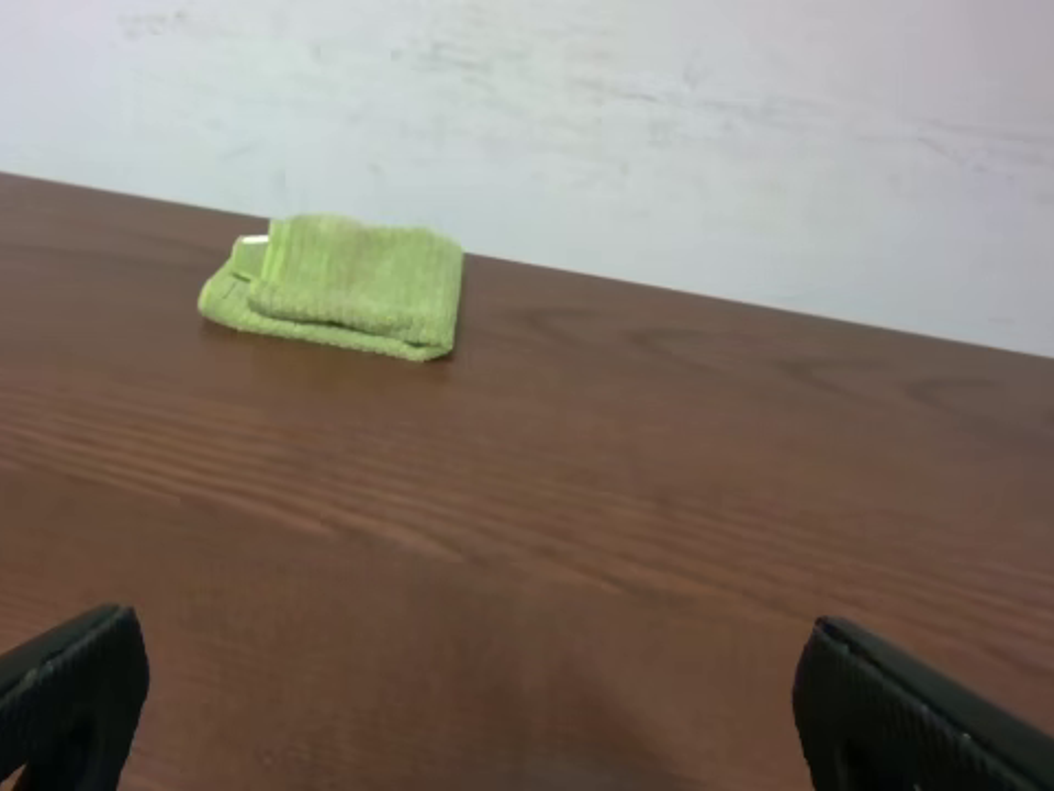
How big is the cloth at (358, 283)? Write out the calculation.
Actual span: about 16.0 cm
Edge pixels: (229, 261), (458, 301)
Apparent span = sqrt((458 - 229)^2 + (301 - 261)^2) = 232 px
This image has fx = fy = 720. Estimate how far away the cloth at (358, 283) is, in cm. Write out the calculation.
Distance from the camera = focal length * actual span / apparent span = 720 * 16.0 / 232 = 49.7 cm
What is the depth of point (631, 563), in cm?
33.8
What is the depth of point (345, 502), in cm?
35.0
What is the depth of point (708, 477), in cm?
39.9
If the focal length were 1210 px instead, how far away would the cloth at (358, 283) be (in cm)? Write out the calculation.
Distance from the camera = focal length * actual span / apparent span = 1210 * 16.0 / 232 = 83.4 cm
